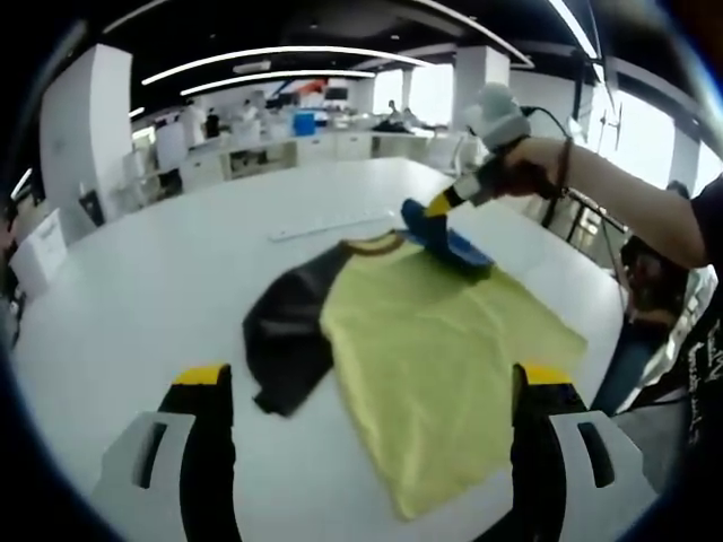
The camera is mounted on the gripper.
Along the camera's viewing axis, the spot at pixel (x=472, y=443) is 178 millimeters out.
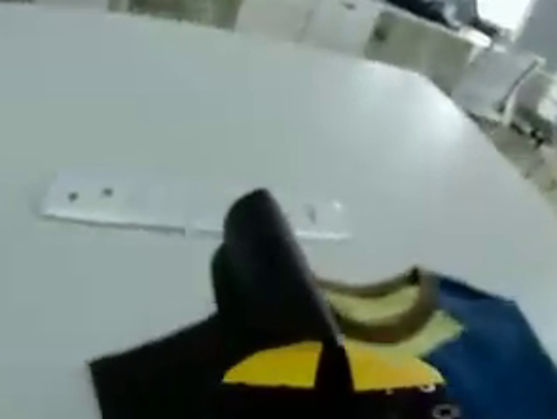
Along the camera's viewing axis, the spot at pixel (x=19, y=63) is 468 millimeters out.
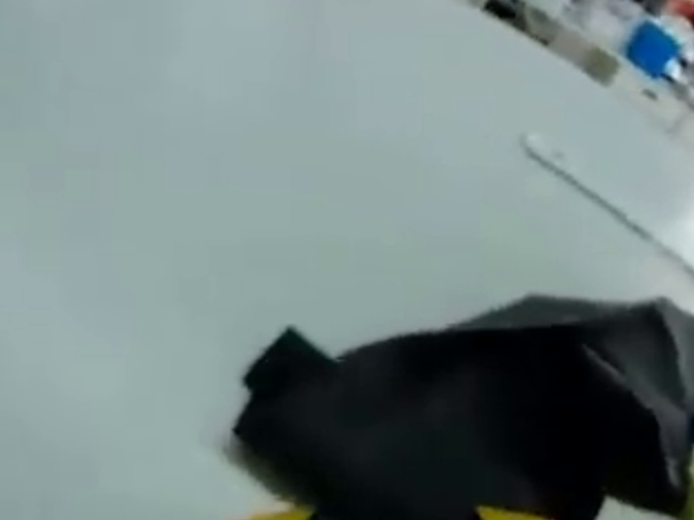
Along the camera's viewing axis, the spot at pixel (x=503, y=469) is 136 millimeters out.
